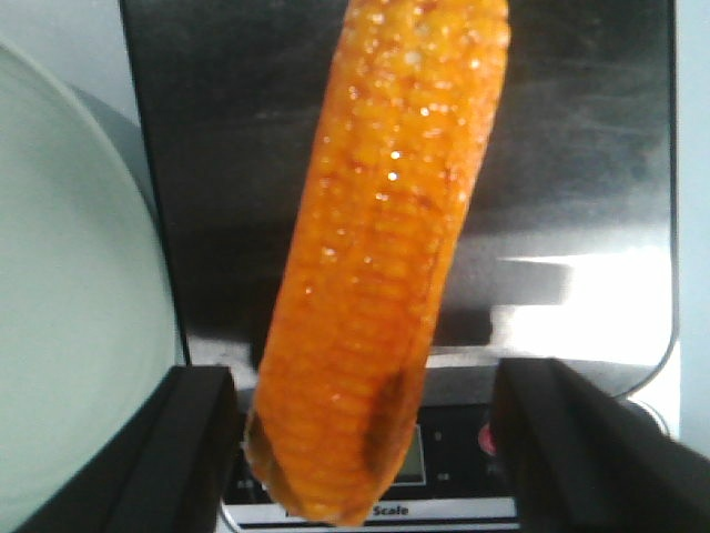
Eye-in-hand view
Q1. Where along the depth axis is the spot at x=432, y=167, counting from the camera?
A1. 107 mm

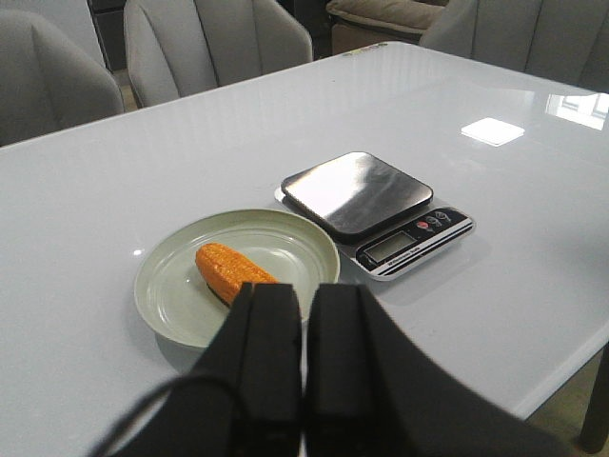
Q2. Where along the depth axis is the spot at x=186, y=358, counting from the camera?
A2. 398 mm

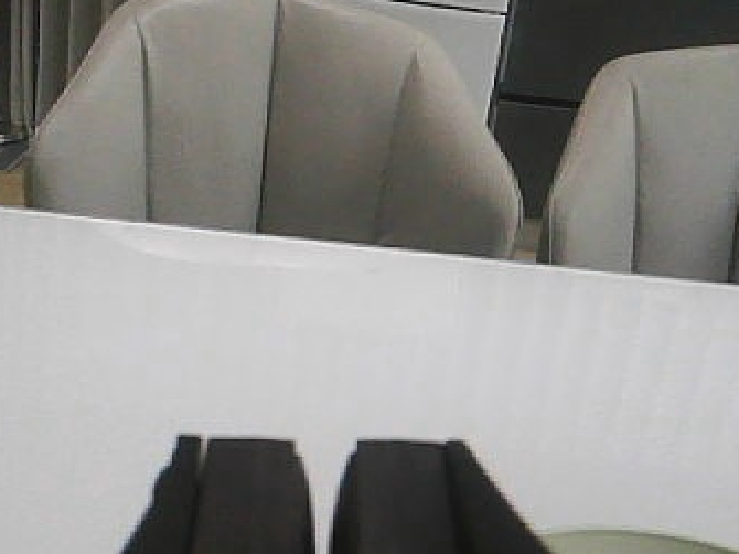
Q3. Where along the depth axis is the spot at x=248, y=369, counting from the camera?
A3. 632 mm

